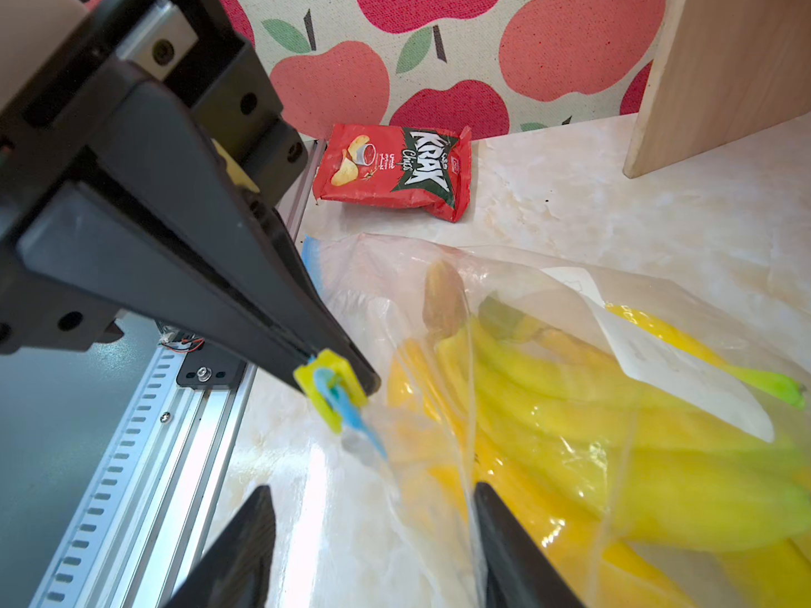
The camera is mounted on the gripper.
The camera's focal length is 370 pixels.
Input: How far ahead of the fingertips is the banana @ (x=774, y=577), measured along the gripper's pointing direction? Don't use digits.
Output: Five centimetres.
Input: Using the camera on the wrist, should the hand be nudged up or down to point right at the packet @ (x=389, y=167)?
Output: Up.
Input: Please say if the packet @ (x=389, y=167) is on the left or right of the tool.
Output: Right.
